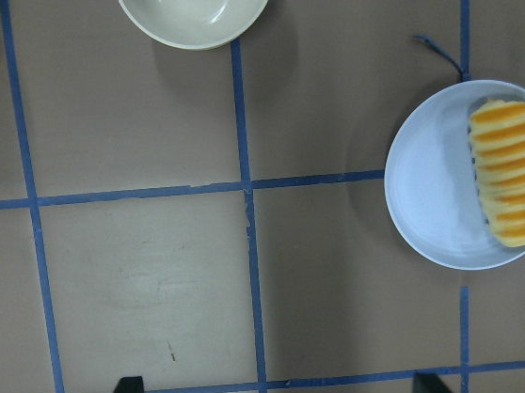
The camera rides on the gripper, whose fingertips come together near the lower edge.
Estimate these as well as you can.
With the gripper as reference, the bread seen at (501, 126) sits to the right.
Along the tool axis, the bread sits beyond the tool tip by 29 cm.
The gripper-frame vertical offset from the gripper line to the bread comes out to 13 cm up.
